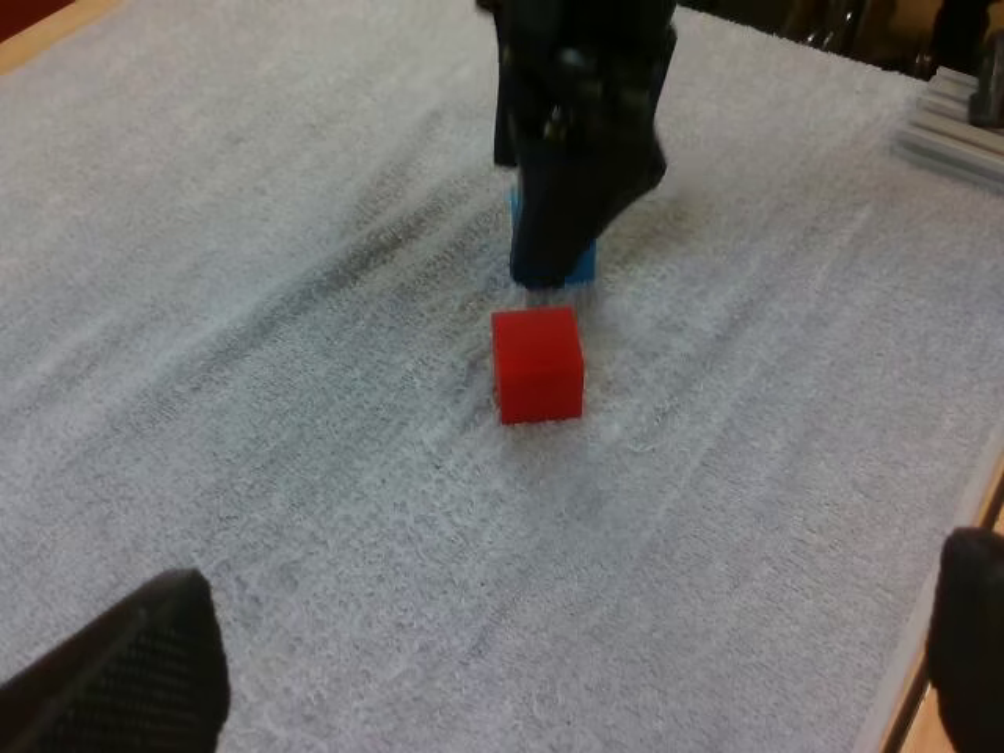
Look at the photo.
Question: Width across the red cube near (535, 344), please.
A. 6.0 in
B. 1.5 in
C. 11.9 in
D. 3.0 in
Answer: B. 1.5 in

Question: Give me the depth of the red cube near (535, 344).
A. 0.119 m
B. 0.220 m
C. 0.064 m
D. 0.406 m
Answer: D. 0.406 m

